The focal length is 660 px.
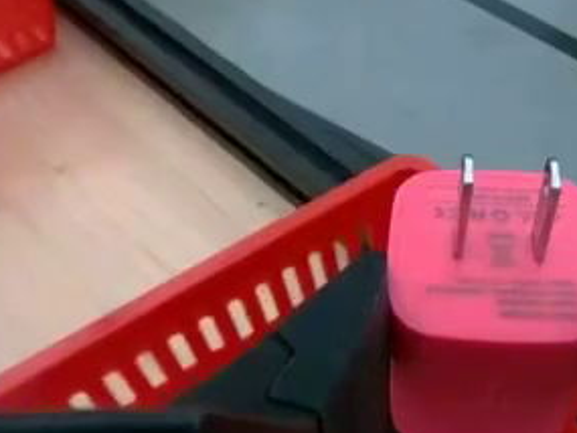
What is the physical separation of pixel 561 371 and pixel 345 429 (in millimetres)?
36

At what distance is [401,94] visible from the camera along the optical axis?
1529mm

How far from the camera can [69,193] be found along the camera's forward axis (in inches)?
9.38

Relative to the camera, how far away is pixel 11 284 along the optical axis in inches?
8.59

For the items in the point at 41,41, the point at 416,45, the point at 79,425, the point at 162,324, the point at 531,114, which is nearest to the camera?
the point at 79,425

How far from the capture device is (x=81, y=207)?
23.4 centimetres

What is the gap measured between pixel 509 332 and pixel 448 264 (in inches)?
0.53

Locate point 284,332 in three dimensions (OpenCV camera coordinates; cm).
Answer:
(0.0, 1.3, 7.8)

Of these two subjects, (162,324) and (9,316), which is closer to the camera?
(162,324)

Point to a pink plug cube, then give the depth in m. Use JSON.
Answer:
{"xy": [499, 280], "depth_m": 0.090}

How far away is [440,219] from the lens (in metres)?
0.099

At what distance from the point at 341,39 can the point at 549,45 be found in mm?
544

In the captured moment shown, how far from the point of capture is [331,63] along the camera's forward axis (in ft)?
5.315

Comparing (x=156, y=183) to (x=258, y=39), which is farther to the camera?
(x=258, y=39)

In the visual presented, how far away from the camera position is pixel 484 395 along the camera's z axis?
0.307ft

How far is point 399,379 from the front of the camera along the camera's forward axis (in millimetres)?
95

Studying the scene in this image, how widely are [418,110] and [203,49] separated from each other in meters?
1.300

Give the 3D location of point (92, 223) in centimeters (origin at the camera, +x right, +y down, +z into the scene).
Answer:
(-6.1, 0.2, 22.9)
